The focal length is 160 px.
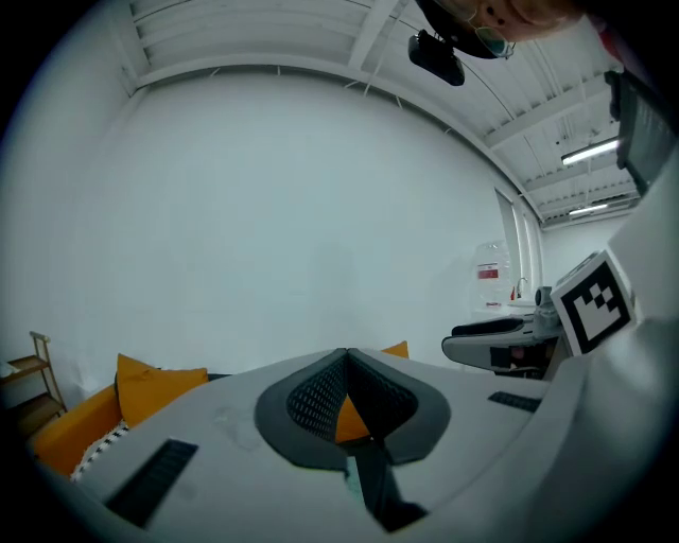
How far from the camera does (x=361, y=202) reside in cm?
79.3

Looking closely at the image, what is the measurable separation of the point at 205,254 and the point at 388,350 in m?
0.877

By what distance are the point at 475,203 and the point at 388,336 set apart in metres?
1.490

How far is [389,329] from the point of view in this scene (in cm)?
78.4

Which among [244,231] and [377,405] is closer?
[377,405]

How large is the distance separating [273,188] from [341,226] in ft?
1.200

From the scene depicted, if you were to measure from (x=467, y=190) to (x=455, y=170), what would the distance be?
216mm

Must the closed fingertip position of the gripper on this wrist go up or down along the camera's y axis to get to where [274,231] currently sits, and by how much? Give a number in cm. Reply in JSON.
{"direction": "up", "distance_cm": 22.0}

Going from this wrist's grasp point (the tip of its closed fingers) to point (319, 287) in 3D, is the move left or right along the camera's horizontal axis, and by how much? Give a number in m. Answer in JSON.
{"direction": "left", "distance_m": 0.106}

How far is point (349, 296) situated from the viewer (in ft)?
2.391

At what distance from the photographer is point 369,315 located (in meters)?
0.754

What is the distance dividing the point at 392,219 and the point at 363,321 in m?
0.571

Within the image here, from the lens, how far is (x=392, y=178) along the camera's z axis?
0.879 meters

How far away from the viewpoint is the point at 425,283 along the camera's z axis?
2.916ft

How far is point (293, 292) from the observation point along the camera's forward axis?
651 mm

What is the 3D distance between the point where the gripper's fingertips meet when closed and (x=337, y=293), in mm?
606

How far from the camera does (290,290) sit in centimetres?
64.8

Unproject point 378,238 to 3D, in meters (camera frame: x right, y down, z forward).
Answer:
(0.185, -0.167, 0.805)

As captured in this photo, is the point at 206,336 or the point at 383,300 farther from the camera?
the point at 383,300

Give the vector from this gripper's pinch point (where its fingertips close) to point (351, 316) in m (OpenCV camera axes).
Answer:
(0.035, 0.161, 0.613)

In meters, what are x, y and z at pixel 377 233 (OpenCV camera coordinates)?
(0.180, -0.190, 0.806)

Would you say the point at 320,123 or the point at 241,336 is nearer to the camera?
the point at 241,336

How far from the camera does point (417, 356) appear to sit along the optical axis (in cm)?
83.1

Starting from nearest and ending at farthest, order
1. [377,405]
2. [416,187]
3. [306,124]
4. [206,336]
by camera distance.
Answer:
[377,405], [206,336], [306,124], [416,187]

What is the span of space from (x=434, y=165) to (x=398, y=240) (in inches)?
32.23

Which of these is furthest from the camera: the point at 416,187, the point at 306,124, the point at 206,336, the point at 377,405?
the point at 416,187

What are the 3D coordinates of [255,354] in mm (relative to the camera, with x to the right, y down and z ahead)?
(-364, 353, 574)
